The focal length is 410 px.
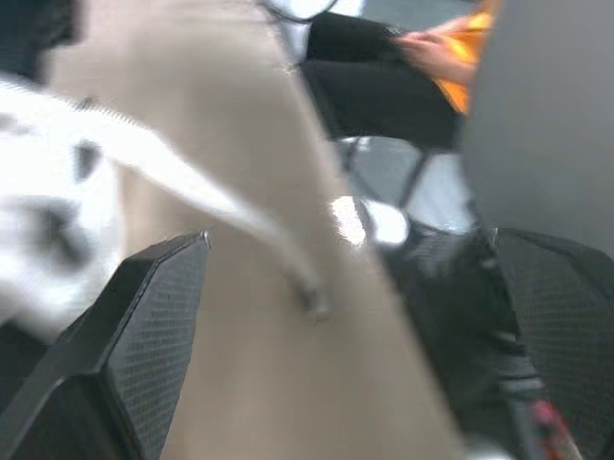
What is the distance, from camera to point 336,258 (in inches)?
7.37

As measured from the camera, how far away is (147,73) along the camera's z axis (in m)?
0.257

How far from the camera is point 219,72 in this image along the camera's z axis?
0.277 meters

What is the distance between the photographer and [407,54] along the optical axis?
908 mm

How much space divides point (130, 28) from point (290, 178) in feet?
0.591

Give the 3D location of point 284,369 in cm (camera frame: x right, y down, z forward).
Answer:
(-0.8, 5.0, 14.8)

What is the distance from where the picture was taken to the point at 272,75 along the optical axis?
11.39 inches

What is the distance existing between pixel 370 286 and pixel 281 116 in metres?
0.130

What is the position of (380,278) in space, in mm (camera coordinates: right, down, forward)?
(33, 22, 184)

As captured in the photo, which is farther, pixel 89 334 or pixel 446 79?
pixel 446 79

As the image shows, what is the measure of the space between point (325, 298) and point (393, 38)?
35.93 inches

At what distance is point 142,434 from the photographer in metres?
0.064

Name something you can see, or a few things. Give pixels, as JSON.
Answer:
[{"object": "loose strap", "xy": [193, 192]}]

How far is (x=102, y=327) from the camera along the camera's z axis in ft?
0.202

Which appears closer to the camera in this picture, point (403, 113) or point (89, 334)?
point (89, 334)

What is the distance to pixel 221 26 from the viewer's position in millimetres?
326

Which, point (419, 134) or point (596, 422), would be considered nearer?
point (596, 422)

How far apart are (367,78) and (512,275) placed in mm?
883
